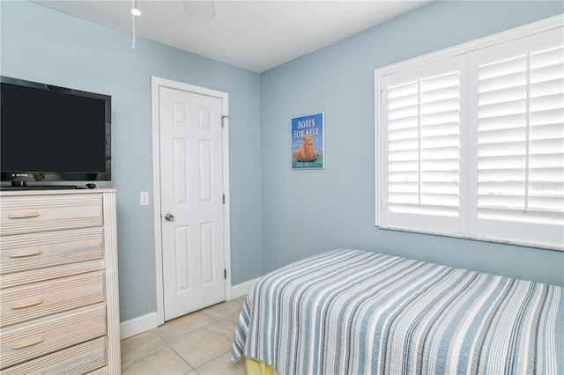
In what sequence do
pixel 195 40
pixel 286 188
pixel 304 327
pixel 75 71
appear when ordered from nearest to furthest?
pixel 304 327 → pixel 75 71 → pixel 195 40 → pixel 286 188

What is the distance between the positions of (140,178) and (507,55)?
2820 millimetres

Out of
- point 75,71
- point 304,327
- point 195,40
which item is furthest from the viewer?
point 195,40

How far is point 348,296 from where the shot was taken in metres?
1.43

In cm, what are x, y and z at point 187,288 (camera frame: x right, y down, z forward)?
(-95, 101, 280)

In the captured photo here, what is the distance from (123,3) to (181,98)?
88 centimetres

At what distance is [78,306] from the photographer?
1696 mm

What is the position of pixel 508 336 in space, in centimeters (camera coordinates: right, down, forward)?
(86, 57, 106)

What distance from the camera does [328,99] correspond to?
266 cm

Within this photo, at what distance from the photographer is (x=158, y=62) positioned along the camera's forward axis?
2543 mm

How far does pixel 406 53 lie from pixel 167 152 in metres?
2.20

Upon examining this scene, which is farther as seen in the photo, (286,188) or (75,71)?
(286,188)

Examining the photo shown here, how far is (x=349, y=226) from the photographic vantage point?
254cm

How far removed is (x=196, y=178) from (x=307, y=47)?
169 cm

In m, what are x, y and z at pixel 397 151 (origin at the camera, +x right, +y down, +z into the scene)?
(0.90, -0.28, 2.18)

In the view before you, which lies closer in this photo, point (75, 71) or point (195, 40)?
point (75, 71)

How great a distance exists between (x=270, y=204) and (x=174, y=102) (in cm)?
149

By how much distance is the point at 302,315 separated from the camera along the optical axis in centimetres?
149

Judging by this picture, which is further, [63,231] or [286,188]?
[286,188]

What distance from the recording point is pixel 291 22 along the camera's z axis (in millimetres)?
2230

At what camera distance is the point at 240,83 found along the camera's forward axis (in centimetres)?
318

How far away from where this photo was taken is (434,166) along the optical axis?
6.56 ft

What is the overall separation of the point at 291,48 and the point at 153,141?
1568 mm
